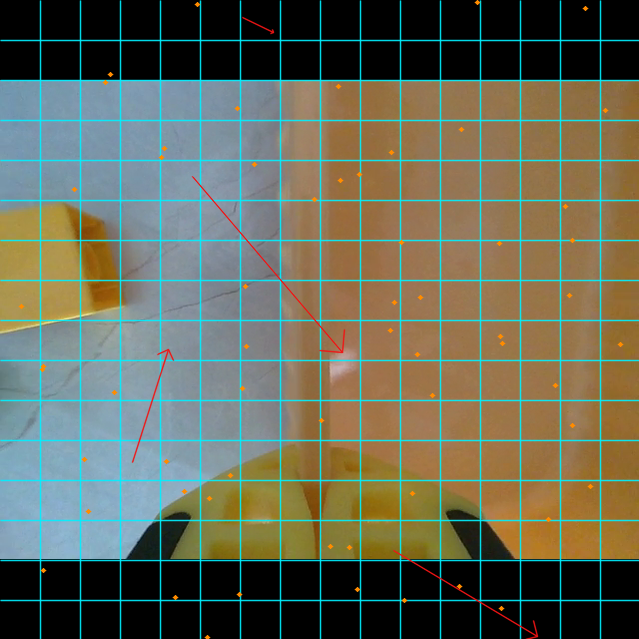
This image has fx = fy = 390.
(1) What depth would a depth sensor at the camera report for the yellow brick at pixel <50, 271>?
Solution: About 10.6 cm.
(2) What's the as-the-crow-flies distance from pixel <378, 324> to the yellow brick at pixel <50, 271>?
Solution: roughly 11.0 cm
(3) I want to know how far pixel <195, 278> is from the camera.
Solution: About 14.4 cm.
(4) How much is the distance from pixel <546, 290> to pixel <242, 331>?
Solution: About 13.0 cm, straight-line.
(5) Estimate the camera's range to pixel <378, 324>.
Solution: Estimated at 15.5 cm.
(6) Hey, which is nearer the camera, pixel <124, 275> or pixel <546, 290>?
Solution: Pretty sure it's pixel <124, 275>.
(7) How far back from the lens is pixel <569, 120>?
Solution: I'd estimate 16.2 cm.
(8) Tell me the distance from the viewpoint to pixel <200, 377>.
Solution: Estimated at 14.8 cm.
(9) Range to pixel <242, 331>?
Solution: Depth: 14.9 cm.
